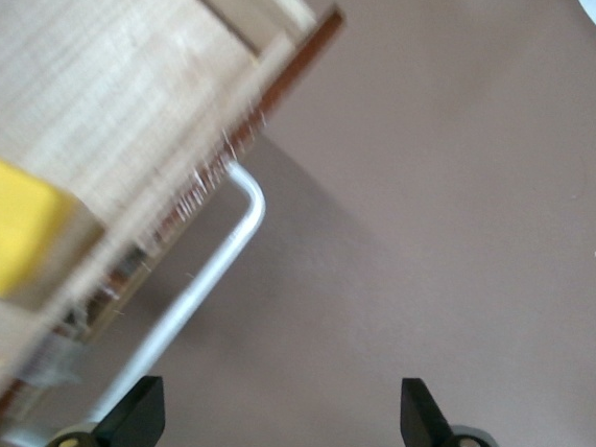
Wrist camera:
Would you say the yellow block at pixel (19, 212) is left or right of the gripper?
For the yellow block at pixel (19, 212), it's left.
